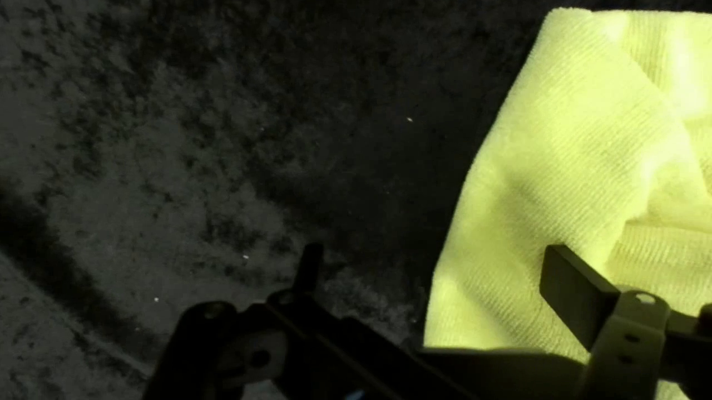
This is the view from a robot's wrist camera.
Question: What's the difference between how far the point at (89, 63) is and how far the point at (570, 65) is from the camera? Measure in centimeters.
Answer: 4.1 cm

Question: The point at (314, 178) is how far from the camera? Measure in centimeters.
Answer: 19.4 cm

Question: Could you estimate how far the point at (219, 25) is from the camera? Measure in centimeters.
Answer: 18.1 cm

